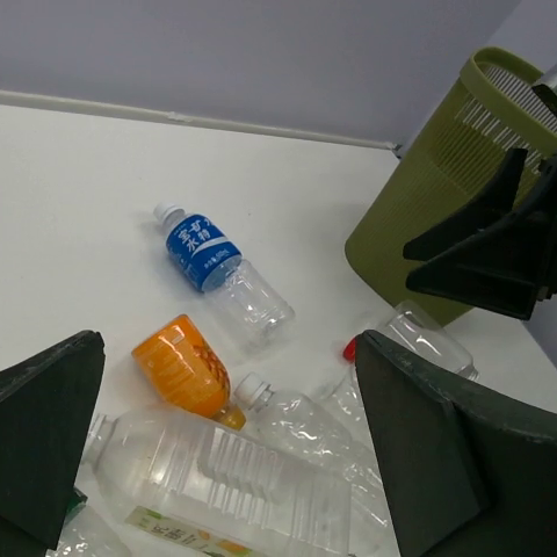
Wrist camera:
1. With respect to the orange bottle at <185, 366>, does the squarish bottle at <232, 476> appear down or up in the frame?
down
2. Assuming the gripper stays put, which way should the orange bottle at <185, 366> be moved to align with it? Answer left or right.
right
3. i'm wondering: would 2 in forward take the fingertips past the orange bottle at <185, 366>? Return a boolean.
False
